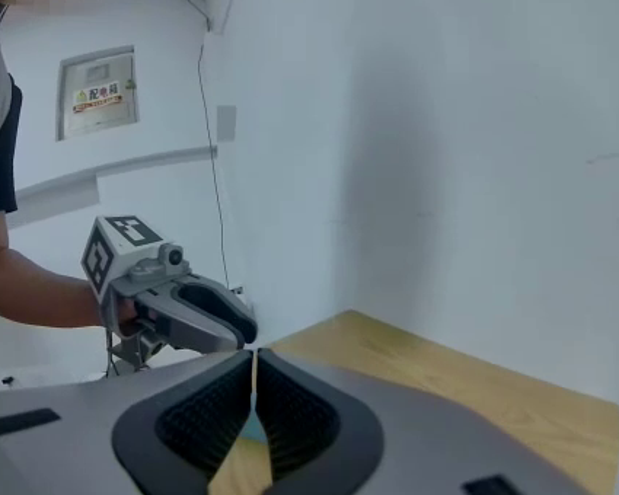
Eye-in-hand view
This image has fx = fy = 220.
**What distance separates the spot at (222, 134) from the spot at (417, 334)? Use mm. Digits only.**
1135

**What distance separates the spot at (220, 208) from the spot at (102, 277)? Use mm. Digits only.**
1009

**What distance separates the spot at (219, 143) from the spot at (351, 240)? Use mm. Digits only.**
892

